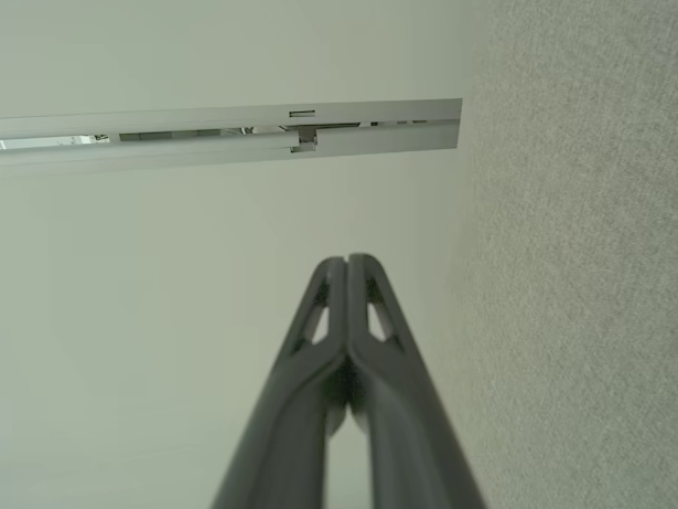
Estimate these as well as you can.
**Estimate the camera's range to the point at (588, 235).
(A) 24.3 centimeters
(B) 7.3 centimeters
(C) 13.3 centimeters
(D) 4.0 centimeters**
(A)

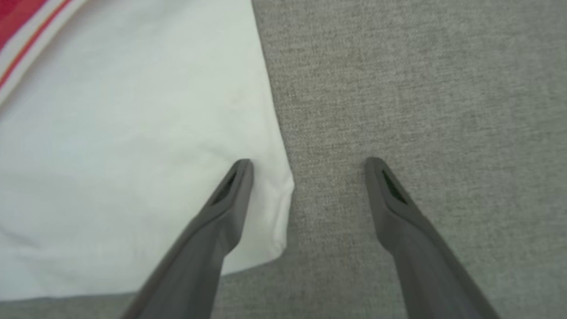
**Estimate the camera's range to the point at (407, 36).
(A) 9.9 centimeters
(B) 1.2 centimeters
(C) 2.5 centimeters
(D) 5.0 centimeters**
(A)

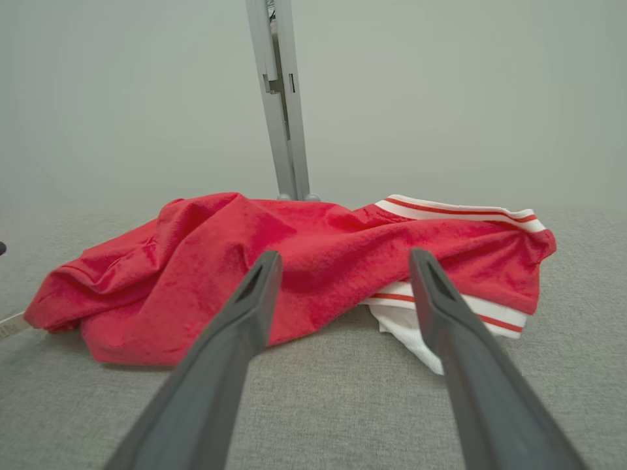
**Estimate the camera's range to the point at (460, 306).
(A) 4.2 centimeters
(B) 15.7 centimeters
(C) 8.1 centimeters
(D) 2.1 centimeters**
(C)

